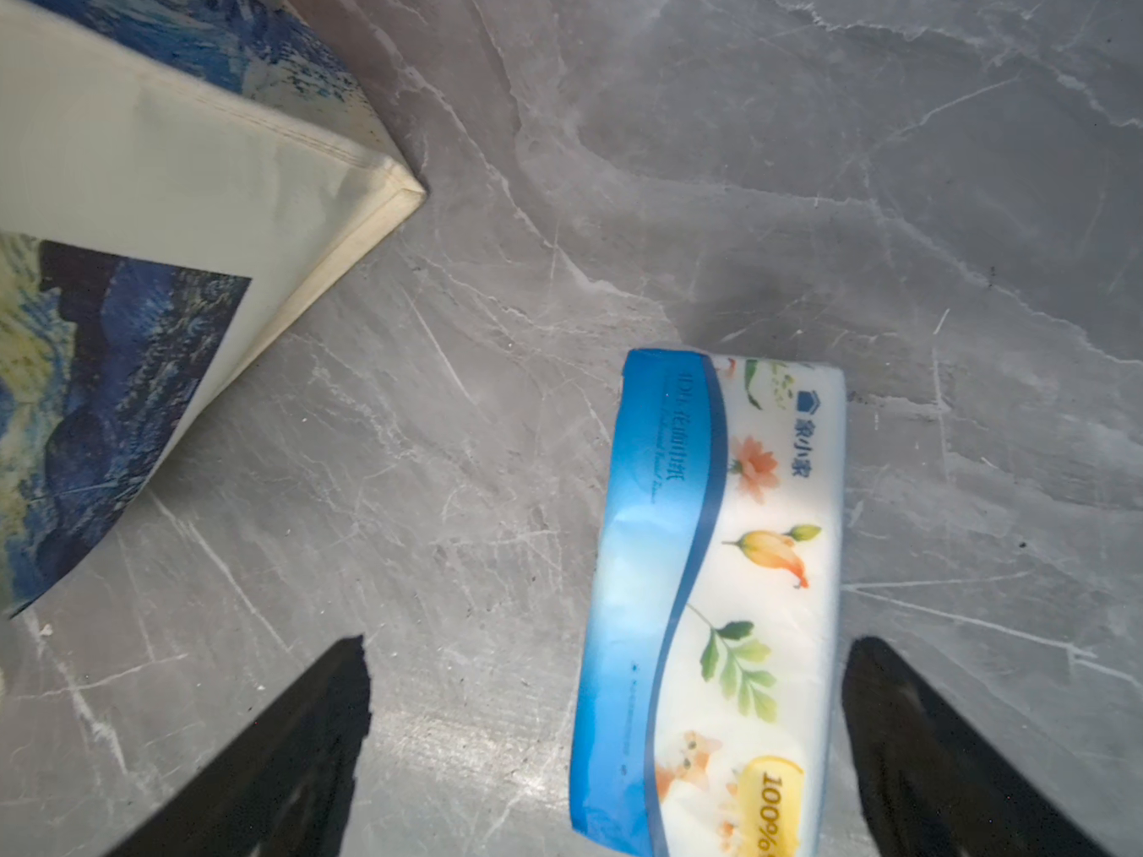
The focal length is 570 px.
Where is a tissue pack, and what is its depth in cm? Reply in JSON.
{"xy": [706, 693], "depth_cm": 15.5}
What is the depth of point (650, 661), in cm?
15.9
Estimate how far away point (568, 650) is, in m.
0.252
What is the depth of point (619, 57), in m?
0.284
